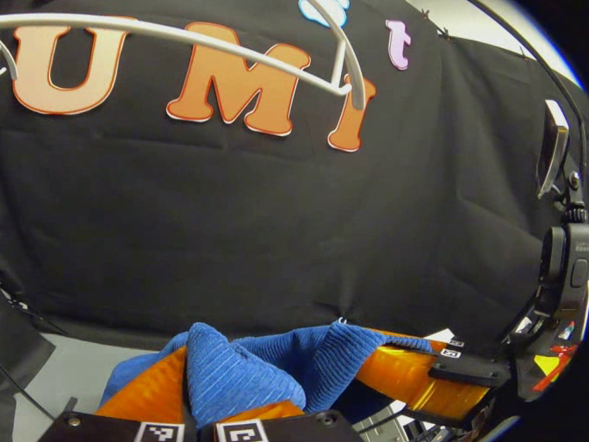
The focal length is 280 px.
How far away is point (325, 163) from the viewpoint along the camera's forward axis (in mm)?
847

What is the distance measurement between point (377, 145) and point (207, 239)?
2.258 ft

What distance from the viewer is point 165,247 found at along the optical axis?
29.31 inches

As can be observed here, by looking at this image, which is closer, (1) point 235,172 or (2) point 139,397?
(2) point 139,397

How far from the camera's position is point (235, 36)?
1.756 feet

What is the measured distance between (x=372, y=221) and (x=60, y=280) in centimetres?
115.9

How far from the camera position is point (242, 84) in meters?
0.613

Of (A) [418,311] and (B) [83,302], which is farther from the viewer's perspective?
(A) [418,311]

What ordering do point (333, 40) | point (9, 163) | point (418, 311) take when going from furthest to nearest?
point (418, 311), point (333, 40), point (9, 163)

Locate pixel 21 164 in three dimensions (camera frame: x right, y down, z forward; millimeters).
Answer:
(-642, -164, 409)

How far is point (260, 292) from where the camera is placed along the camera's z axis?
1.007 meters

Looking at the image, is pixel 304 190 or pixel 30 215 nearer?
pixel 30 215

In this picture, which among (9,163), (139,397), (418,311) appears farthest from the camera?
(418,311)

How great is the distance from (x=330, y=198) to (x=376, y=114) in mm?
376

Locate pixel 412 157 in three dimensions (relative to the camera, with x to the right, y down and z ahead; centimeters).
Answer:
(51.7, -28.4, 105.7)

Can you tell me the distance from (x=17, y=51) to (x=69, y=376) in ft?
4.522

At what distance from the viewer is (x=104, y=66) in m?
0.422

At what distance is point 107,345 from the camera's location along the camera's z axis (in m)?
0.937

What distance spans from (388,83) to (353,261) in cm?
79.1

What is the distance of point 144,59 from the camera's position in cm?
46.5

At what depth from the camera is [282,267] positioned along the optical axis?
0.979 meters

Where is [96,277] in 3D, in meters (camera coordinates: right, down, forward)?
(-0.617, 0.219, 0.694)

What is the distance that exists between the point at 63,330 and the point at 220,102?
112.7 centimetres
